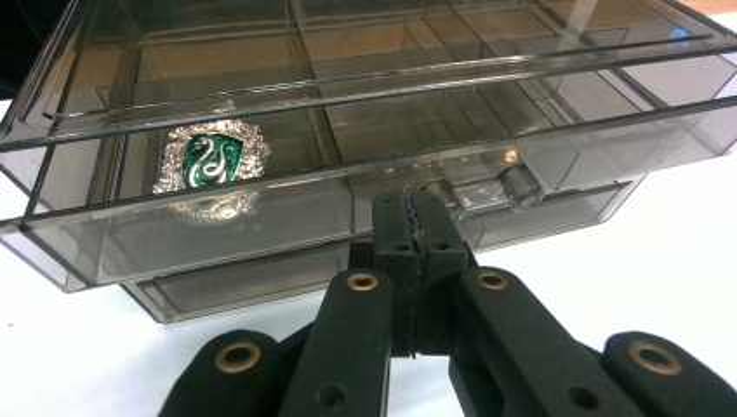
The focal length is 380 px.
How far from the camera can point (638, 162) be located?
0.142 meters

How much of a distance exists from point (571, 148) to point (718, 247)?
0.519 ft

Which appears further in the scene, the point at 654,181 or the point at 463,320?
the point at 654,181

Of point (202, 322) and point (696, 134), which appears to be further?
point (202, 322)

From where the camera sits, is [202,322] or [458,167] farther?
[202,322]

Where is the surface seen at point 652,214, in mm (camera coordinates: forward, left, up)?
(218, -165, -3)

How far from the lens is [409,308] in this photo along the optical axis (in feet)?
0.258

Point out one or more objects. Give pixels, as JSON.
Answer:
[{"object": "small clear knob", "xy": [520, 183]}, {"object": "snake", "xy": [209, 160]}]

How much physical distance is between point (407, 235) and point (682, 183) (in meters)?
0.242

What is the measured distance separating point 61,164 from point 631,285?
0.238 m

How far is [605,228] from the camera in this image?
211 millimetres

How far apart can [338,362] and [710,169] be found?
0.300m

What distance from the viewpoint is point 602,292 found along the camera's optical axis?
186 millimetres

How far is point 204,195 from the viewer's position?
82mm

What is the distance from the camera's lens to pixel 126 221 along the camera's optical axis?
81 mm

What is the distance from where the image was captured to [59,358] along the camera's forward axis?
157mm

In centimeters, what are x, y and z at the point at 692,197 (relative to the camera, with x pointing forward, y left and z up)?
(22.8, -19.7, 0.7)

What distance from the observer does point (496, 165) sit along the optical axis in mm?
117
